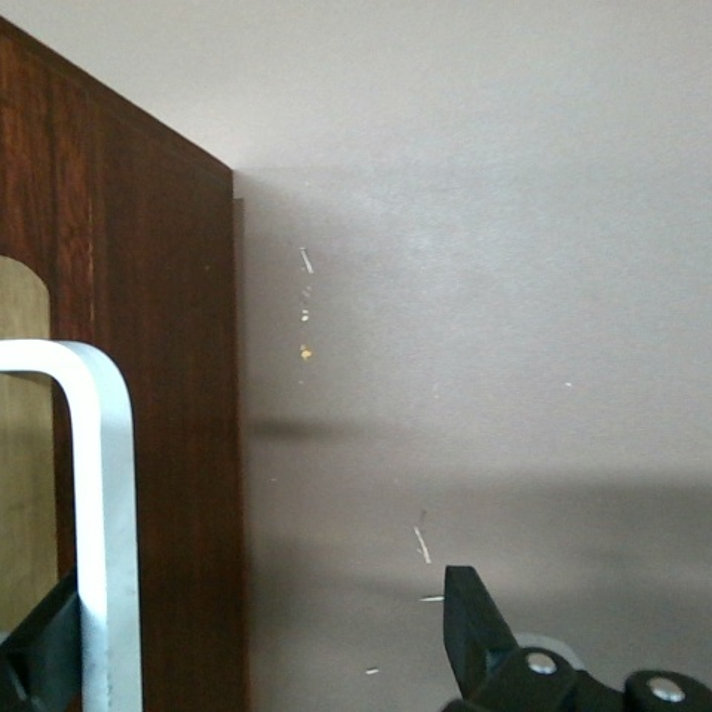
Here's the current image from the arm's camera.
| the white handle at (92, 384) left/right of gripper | left |
